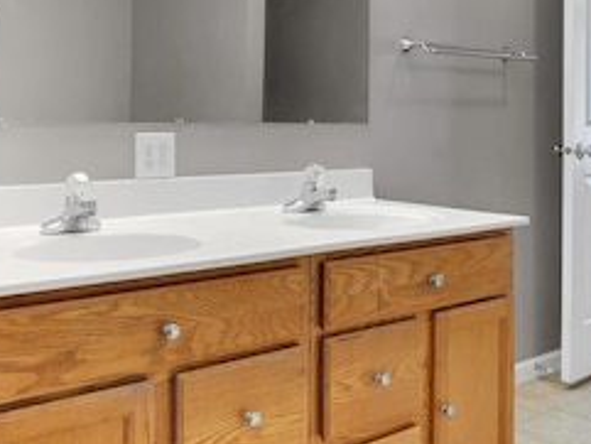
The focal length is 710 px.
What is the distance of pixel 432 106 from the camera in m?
2.72

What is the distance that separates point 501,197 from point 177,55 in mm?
1659

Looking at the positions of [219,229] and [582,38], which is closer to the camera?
[219,229]

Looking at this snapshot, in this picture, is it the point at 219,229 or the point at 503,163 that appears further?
the point at 503,163

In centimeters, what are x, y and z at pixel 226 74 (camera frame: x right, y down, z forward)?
(-20, -42, 200)

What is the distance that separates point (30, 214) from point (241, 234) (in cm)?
51

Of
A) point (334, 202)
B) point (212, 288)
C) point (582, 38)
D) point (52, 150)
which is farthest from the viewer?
point (582, 38)

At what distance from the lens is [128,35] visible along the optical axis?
177 cm

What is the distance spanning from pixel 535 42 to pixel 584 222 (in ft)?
2.47

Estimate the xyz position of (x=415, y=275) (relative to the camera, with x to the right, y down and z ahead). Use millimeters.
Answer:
(267, 117, 1808)

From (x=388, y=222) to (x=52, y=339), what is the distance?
1.20 metres

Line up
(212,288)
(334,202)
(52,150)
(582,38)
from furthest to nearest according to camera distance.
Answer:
(582,38)
(334,202)
(52,150)
(212,288)

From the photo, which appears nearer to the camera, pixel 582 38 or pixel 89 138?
pixel 89 138

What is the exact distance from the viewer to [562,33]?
10.5 ft

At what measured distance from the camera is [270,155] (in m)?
2.19

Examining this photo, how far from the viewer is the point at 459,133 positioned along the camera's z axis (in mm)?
2838

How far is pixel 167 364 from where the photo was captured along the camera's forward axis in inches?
52.8

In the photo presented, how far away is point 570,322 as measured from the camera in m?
3.12

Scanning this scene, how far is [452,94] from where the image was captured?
110 inches

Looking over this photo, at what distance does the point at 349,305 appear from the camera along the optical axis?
5.43ft

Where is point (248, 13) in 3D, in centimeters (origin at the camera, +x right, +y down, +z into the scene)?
(-14, -61, 202)

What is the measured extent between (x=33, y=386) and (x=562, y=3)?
9.29ft

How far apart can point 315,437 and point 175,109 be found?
883mm
